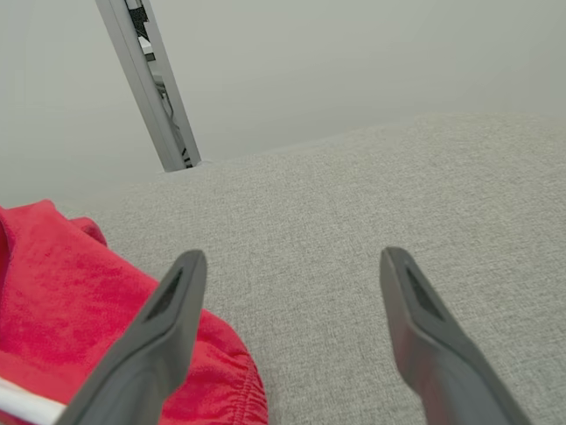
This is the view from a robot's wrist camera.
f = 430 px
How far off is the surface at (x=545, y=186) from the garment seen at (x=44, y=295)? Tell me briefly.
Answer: Estimated: 0.310 m.
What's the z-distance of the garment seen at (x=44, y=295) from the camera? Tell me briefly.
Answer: Approximately 0.188 m.
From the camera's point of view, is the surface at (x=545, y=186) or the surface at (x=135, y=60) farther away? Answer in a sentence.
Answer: That would be the surface at (x=135, y=60).
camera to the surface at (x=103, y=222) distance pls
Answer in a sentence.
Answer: The depth is 0.359 m.
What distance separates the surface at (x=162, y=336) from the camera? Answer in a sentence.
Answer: The surface at (x=162, y=336) sits about 0.081 m away.
